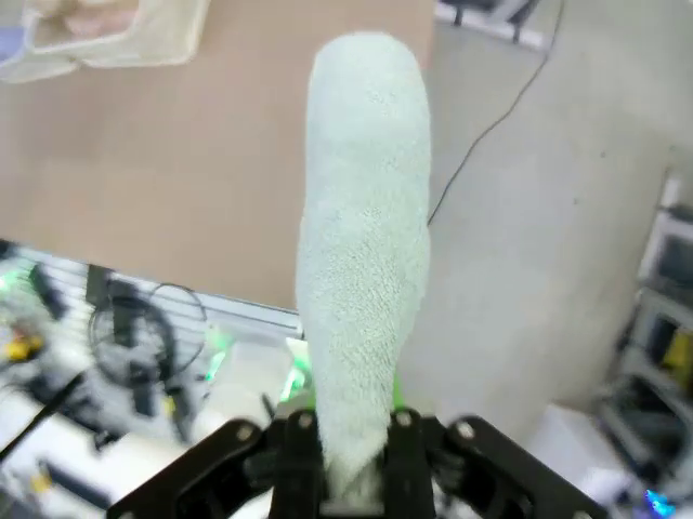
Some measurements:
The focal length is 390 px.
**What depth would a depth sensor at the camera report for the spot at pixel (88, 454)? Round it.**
around 79 cm

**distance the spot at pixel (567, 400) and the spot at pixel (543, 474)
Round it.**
around 193 cm

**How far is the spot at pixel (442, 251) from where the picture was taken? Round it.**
around 147 cm

